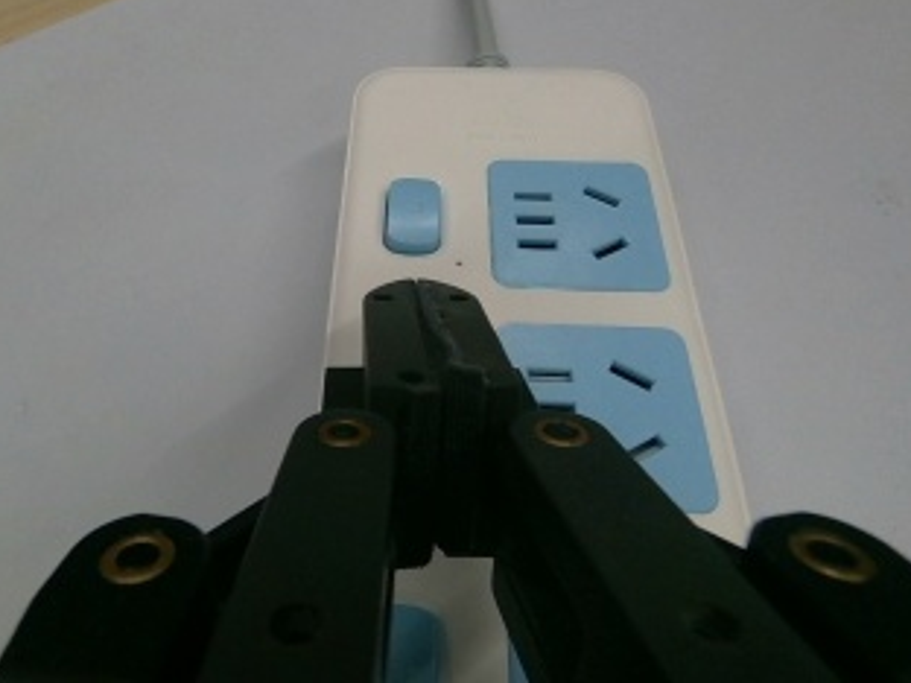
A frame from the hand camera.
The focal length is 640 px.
Prompt: If I'm facing the camera, should I look to my left or right of the power strip located at (567, 126) to find the blue switch located at (410, 214)?
Response: right

Prompt: Suppose the blue switch located at (410, 214) is pushed on its left side, camera view. Does it slide toward the power strip located at (567, 126)?
Response: yes

